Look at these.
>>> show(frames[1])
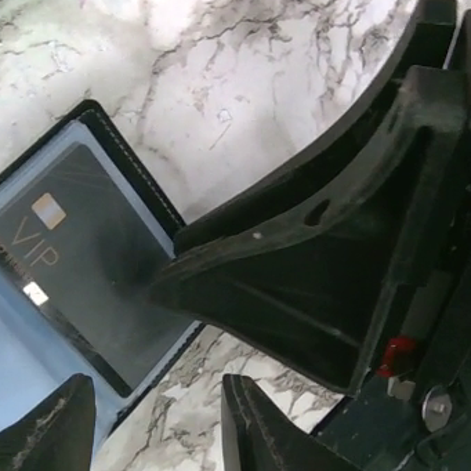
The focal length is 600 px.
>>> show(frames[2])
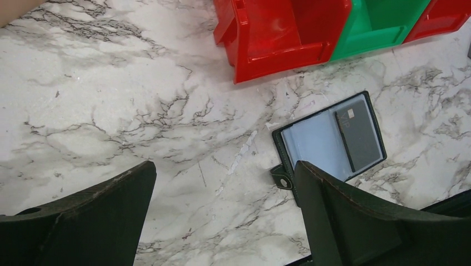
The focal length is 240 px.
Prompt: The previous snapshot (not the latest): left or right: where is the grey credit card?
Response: Left.

